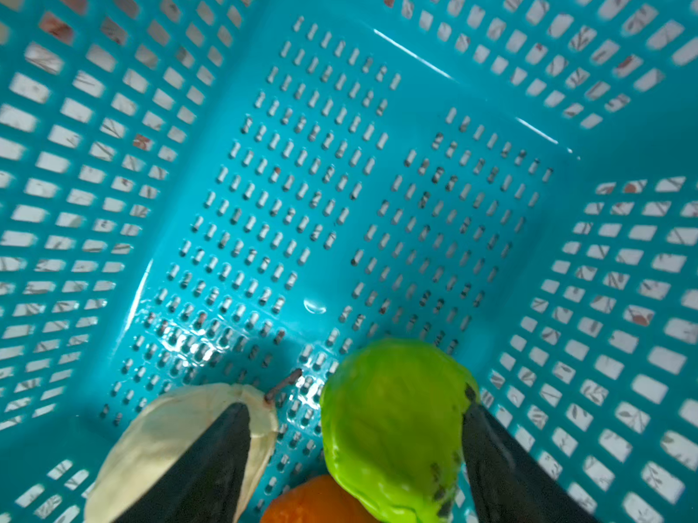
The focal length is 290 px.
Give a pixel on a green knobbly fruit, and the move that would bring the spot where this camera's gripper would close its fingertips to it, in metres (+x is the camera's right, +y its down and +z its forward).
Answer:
(390, 420), offset (0.014, 0.007, 0.014)

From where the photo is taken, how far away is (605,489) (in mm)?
100

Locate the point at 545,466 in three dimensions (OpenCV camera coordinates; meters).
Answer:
(0.084, 0.082, 0.124)

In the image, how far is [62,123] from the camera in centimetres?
11.0

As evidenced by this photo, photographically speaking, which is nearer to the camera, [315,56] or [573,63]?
[573,63]

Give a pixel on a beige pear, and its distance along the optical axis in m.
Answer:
[167, 435], 0.129 m

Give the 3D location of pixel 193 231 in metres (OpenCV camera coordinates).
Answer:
(-0.091, -0.017, 0.174)

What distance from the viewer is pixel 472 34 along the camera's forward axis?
0.135 meters

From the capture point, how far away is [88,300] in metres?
0.154

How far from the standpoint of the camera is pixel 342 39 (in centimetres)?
16.2

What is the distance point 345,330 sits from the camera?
0.173 m

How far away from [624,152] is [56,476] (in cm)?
33.1

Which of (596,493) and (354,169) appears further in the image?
(354,169)

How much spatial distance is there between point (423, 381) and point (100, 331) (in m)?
0.178

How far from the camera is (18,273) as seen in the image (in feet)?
0.399

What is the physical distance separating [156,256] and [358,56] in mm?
157

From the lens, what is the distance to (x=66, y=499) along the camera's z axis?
160 millimetres

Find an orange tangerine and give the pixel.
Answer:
[317,503]

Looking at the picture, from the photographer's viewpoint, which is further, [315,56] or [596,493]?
[315,56]

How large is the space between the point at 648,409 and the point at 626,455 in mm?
16
